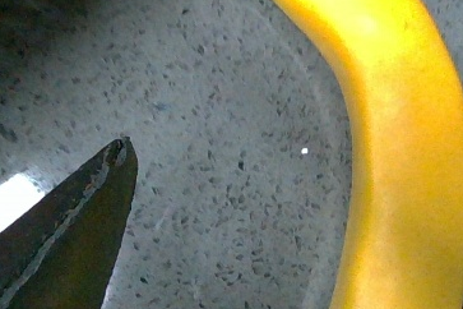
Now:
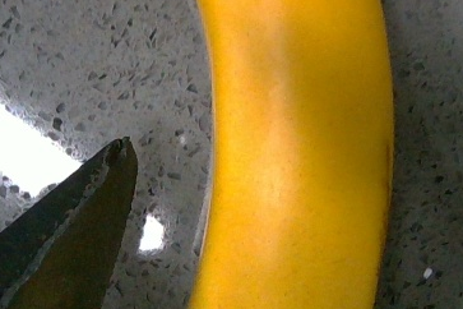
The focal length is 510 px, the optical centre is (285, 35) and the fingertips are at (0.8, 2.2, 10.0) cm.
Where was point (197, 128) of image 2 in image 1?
[331, 174]
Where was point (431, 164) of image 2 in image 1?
out of view
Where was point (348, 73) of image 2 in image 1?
[448, 132]
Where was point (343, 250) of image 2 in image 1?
[448, 241]
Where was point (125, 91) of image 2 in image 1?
[285, 145]
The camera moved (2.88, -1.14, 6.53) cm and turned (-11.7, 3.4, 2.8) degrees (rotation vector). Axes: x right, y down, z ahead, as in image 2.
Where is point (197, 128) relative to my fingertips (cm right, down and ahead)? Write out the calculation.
Match in image 1: (331, 174)
Lens distortion: small
With the camera's turn undone = (331, 174) rotated by (11.7, -3.4, -2.8) degrees = (304, 65)
Shift in x = 304 - 197 = 107 px
Pixels from centre = 304 - 285 = 19 px
Depth = (focal length * move right - pixels from centre * move ahead) / shift = (510 * 2.88 - 19 * 6.53) / 107 = (1468.8 - 124.07) / 107 = 1344.73 / 107 = 12.6 cm
Right of the camera = (x - centre x) * depth / focal length = (197 - 285) * 12.6 / 510 = -2.2 cm
Down from the camera = (y - centre y) * depth / focal length = (128 - 35) * 12.6 / 510 = 2.3 cm
Offset = (right, down, depth) - fingertips = (-2.2, 2.3, 12.6) - (0.8, 2.2, 10.0) = (-3.0, 0.1, 2.6) cm
Between the fingers? no
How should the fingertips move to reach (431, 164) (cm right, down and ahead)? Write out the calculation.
Match in image 1: out of view, so can't triangulate
Depth ≈ 13.3 cm
Right of the camera = (x - centre x) * depth / focal length = (431 - 285) * 13.3 / 510 = 3.8 cm
Down from the camera = (y - centre y) * depth / focal length = (164 - 35) * 13.3 / 510 = 3.4 cm
Offset = (right, down, depth) - fingertips = (3.8, 3.4, 13.3) - (0.8, 2.2, 10.0) = (3.0, 1.2, 3.3) cm
Between the fingers? no
